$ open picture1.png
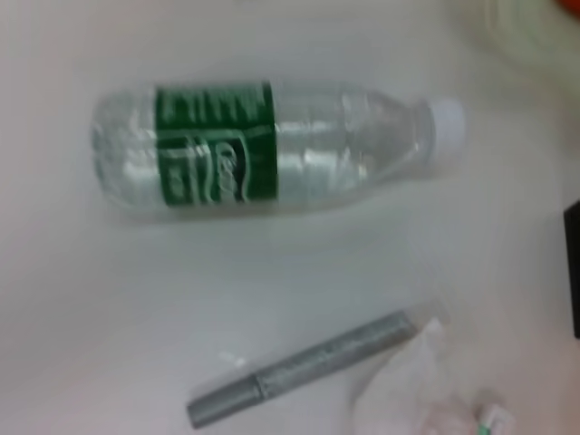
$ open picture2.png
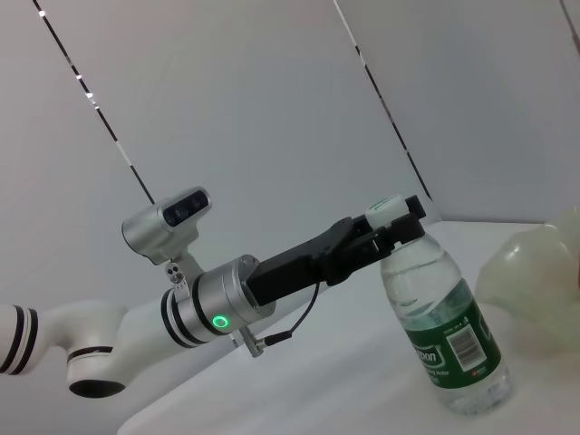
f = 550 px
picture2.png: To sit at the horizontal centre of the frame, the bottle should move left.
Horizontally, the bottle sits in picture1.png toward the left.
